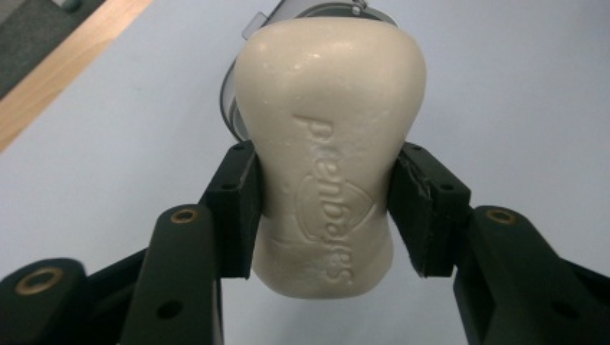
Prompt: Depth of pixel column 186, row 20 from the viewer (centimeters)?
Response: 27.5

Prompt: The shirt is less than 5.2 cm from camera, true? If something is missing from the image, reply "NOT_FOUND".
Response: NOT_FOUND

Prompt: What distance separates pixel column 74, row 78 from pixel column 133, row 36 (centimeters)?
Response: 7.1

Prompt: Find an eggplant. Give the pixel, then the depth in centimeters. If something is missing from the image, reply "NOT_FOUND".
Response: NOT_FOUND

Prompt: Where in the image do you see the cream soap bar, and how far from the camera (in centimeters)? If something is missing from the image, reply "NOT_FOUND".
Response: column 331, row 154, 8.7 cm

